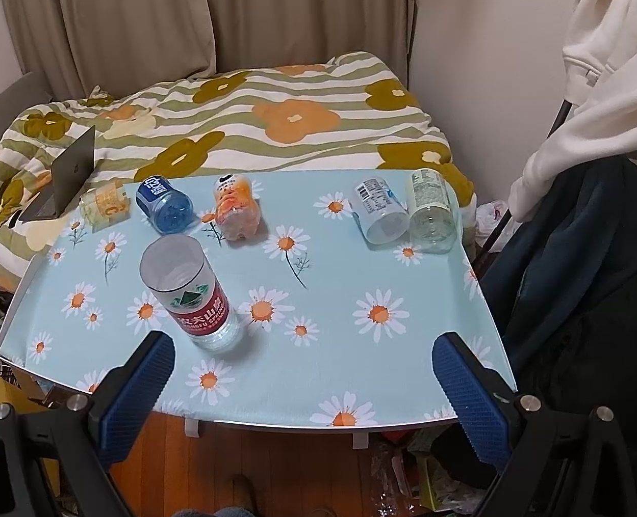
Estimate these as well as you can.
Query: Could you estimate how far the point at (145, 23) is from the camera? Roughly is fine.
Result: roughly 106 cm
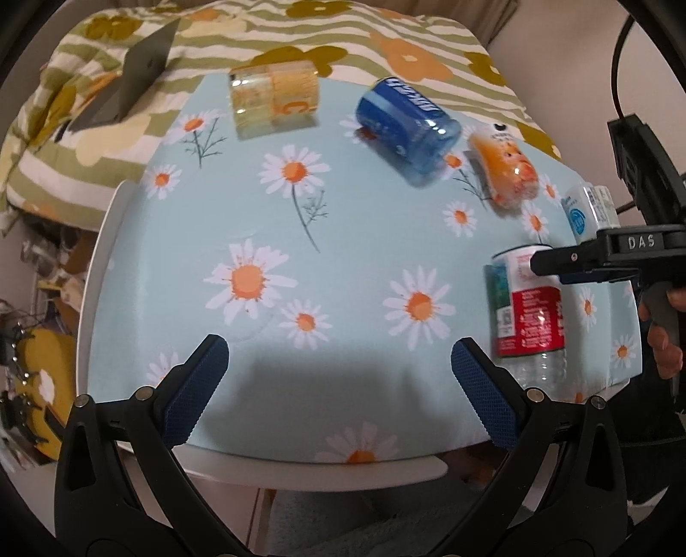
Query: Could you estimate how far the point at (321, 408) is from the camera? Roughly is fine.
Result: roughly 17 cm
